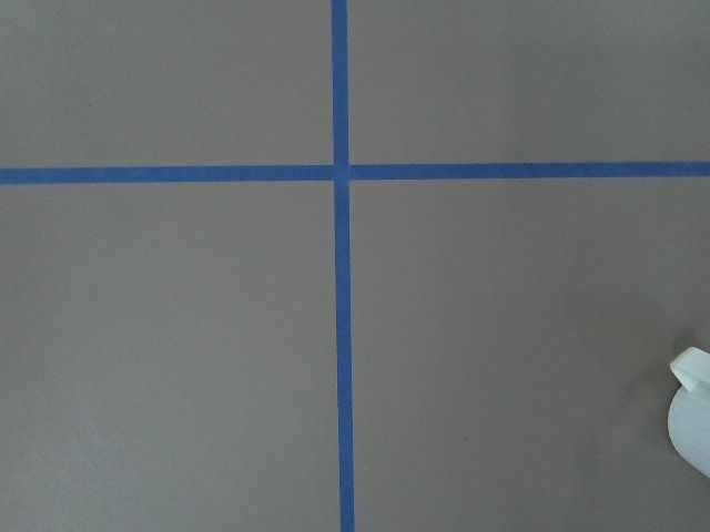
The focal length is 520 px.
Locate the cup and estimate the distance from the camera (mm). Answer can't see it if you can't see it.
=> (x=692, y=415), 335mm
